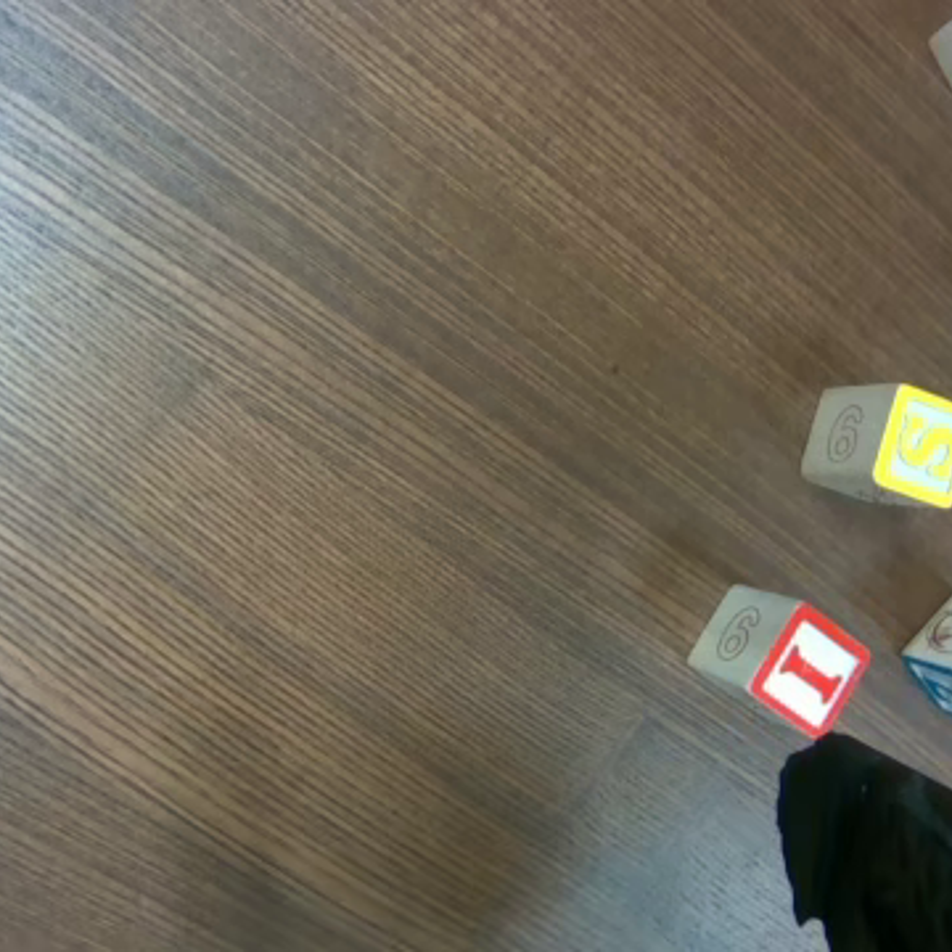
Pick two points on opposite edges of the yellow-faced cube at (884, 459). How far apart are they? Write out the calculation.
Physical size ≈ 3.3 cm
Endpoints: (871, 500), (908, 387)
Size in pixels = sqrt((908 - 871)^2 + (500 - 387)^2) = 119 px
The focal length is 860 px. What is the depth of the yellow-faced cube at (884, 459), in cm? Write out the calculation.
Distance = focal length * physical size / size in pixels = 860 * 3.3 / 119 = 23.8 cm
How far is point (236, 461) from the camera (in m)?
0.23
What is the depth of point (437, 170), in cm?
23.9
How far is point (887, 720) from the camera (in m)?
0.28
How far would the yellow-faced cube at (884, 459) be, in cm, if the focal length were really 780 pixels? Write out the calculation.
Distance = focal length * physical size / size in pixels = 780 * 3.3 / 119 = 21.6 cm
